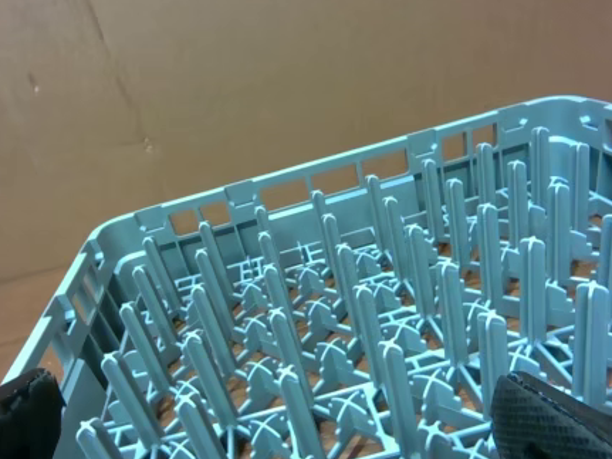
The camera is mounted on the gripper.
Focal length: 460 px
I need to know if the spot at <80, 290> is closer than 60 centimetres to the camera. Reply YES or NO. YES.
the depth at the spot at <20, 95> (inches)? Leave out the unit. 20.8
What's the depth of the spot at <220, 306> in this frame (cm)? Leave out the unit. 38.6
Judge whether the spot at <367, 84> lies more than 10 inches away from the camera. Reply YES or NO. YES.
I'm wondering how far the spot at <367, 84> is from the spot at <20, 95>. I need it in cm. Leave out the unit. 42.0
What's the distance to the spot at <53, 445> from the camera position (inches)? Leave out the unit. 3.5
